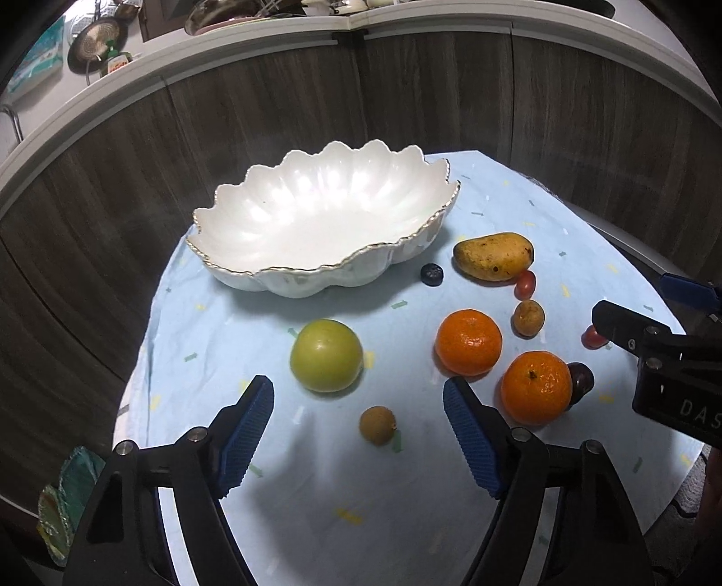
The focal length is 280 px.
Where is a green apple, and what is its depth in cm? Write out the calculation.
Position in the image: (327, 354)
Endpoints: (313, 390), (341, 323)
Span in the image = sqrt((341 - 313)**2 + (390 - 323)**2) = 73 px
True span ~ 4.5 cm
Distance from the camera = focal length * true span / span in the image = 280 * 4.5 / 73 = 17.3 cm
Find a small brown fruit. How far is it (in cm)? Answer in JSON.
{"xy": [377, 424], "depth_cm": 14.7}
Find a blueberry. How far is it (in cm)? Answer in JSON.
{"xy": [432, 273], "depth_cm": 23.3}
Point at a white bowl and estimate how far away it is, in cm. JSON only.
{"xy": [307, 224], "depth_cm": 32.3}
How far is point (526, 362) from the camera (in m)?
0.138
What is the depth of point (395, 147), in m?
0.608
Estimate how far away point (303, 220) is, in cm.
33.1
